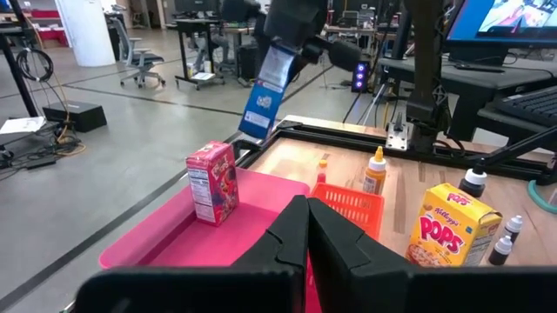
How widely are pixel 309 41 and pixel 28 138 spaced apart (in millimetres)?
3274

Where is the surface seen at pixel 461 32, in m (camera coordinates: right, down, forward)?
(0.541, -0.381, 0.835)

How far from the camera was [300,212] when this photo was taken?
0.294ft

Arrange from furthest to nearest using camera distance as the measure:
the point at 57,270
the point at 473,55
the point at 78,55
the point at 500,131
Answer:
the point at 78,55, the point at 57,270, the point at 473,55, the point at 500,131

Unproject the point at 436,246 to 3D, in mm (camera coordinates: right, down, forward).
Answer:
(199, 112, 359)

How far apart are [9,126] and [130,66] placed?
2245mm

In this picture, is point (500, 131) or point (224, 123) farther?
point (224, 123)

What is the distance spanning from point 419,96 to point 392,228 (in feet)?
1.002

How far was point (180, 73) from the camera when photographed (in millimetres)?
4885

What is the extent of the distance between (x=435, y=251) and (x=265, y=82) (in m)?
0.314

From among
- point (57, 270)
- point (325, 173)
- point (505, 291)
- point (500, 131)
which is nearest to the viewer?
point (505, 291)

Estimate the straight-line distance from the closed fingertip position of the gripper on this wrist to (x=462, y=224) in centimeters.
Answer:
29.5

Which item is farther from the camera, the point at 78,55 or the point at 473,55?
the point at 78,55

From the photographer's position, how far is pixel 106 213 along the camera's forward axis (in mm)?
1766

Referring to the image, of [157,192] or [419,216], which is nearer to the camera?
[419,216]

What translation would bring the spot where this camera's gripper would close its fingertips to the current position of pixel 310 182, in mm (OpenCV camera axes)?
(51, 29, 485)

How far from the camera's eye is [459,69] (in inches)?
36.62

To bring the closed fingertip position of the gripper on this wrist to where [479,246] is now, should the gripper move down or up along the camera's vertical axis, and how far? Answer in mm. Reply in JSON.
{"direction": "down", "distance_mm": 82}

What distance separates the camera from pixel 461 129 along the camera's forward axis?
894 millimetres

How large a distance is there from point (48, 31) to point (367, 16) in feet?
19.842

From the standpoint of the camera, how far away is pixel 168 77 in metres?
4.910

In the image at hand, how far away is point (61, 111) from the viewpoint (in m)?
2.781

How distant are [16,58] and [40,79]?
0.236 metres

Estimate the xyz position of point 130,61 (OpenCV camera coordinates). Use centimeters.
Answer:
(-237.8, -155.0, 440.8)

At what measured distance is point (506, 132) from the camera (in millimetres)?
770

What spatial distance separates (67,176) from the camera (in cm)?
213.6

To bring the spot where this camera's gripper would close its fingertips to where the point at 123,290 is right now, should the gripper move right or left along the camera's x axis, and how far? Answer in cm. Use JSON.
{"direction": "left", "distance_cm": 3.0}
